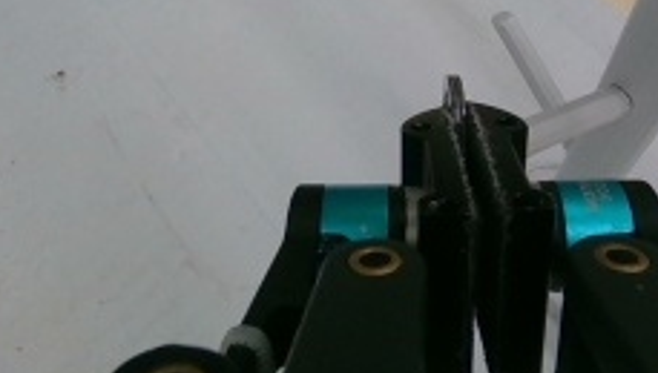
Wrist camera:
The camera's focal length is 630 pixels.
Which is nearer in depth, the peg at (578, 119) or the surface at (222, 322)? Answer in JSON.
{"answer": "peg at (578, 119)"}
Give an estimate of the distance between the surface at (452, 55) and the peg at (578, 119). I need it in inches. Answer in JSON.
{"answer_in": 7.1}
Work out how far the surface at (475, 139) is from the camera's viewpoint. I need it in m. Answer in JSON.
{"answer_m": 0.099}
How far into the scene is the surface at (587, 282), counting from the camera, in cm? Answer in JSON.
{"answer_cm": 6.6}
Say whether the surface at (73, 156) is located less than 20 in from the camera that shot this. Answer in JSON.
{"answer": true}
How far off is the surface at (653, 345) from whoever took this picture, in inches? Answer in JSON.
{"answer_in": 2.2}
